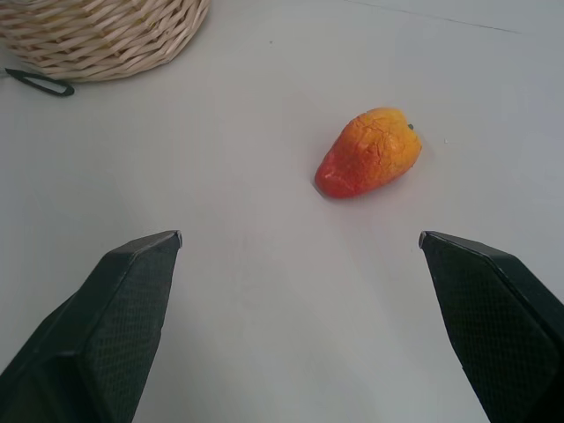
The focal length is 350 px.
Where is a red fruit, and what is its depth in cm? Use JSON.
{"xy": [368, 152], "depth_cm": 21.1}
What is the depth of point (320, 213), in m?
0.241
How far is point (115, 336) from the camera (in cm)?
6.2
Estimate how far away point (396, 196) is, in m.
0.241
